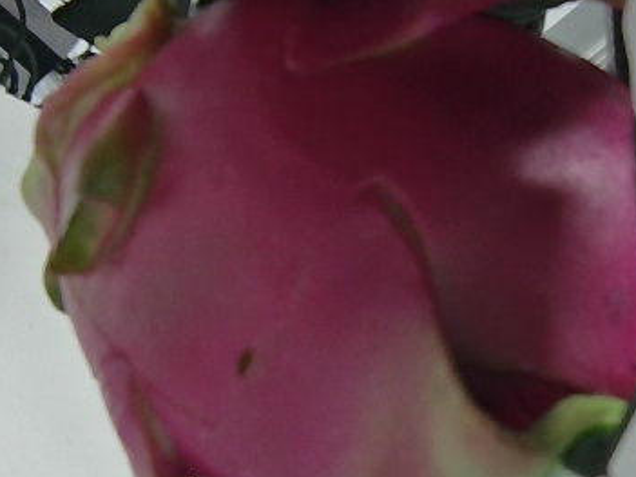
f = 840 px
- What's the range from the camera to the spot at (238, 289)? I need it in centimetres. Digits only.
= 9.9
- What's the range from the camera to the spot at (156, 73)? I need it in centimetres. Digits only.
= 10.8
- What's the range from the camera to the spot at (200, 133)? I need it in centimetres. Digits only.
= 10.2
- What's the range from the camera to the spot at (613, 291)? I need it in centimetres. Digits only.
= 9.6
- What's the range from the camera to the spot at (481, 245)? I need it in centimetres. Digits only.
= 9.5
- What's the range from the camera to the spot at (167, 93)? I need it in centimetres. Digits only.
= 10.5
